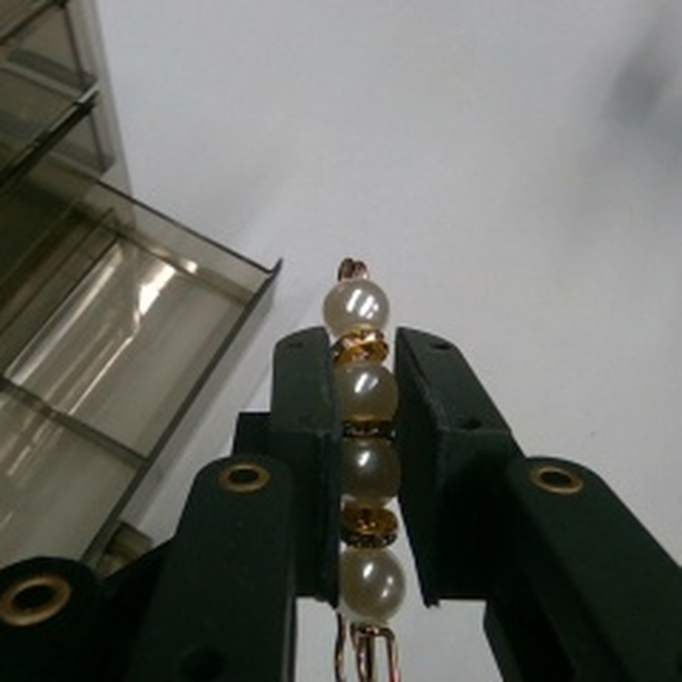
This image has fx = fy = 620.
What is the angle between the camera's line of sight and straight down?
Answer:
30°
